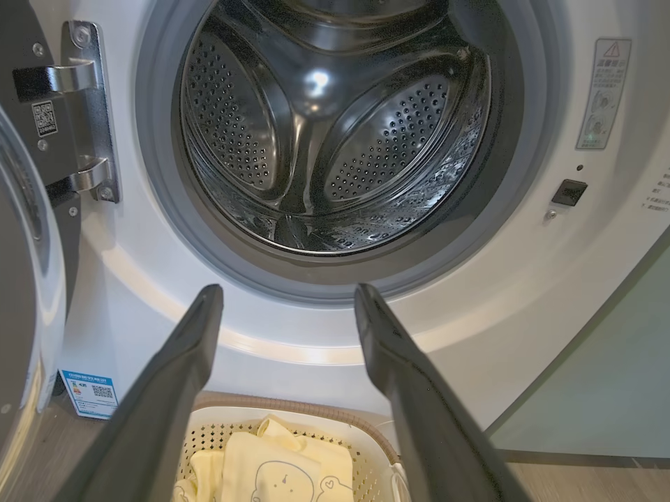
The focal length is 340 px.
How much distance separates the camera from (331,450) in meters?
0.438

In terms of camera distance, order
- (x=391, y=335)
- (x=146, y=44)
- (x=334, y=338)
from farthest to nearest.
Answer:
(x=334, y=338)
(x=146, y=44)
(x=391, y=335)

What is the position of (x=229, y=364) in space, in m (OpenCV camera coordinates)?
(-0.125, 0.136, 0.395)

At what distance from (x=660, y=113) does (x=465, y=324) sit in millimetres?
235

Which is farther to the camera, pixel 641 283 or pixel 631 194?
pixel 641 283

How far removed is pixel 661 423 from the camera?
0.528 metres

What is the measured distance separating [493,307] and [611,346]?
0.156 meters

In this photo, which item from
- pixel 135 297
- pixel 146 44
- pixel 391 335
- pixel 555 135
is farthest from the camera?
pixel 135 297

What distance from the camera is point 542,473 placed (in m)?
0.621

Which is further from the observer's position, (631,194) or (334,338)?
(334,338)

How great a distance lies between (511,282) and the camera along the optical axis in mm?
357

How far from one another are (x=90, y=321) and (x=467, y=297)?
1.327 feet

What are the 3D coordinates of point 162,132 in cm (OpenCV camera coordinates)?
(-13.5, -9.4, 25.0)

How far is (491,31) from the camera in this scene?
241 mm

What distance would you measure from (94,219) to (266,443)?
0.325 m

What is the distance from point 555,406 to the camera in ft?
1.555

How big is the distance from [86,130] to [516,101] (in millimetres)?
323

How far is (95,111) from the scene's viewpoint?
0.767 feet

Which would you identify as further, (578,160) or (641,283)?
(641,283)

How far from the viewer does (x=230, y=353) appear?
1.256ft

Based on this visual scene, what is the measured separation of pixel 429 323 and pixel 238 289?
8.24 inches

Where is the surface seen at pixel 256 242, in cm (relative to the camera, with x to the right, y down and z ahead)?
(-8.6, -0.9, 36.6)

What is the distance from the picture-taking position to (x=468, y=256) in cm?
34.3
